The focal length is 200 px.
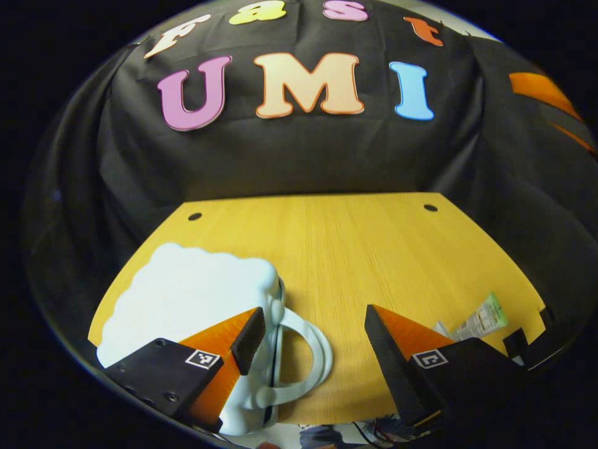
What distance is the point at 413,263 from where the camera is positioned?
383mm

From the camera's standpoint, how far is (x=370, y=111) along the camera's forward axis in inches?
21.18

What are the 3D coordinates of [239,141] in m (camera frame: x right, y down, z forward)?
(-0.202, -0.309, 0.591)

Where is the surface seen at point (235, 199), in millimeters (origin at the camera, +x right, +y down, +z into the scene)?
(-242, -109, 729)

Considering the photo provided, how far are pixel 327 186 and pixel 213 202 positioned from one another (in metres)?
0.440

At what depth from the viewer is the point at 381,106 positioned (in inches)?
20.71

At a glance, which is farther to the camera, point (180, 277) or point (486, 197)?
point (486, 197)

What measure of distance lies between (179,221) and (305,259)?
491mm

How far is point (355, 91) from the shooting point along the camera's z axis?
1.605 feet

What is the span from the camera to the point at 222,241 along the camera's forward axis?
50.5 cm

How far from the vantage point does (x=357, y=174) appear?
680 millimetres

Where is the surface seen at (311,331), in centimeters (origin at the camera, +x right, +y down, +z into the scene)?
(1.3, 15.1, 21.5)

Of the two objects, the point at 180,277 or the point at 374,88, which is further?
the point at 374,88

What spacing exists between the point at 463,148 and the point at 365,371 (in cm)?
93.1

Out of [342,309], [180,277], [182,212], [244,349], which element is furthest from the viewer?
[182,212]

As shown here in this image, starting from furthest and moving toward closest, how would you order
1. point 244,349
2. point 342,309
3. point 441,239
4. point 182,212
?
point 182,212, point 441,239, point 342,309, point 244,349

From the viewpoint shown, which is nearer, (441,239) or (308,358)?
(308,358)

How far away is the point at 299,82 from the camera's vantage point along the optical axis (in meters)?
0.465

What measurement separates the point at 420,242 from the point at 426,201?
0.303 metres

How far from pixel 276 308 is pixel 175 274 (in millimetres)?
134

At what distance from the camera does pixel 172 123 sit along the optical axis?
1.664 ft

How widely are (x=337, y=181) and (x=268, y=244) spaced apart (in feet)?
1.268

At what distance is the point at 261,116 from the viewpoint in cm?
53.6
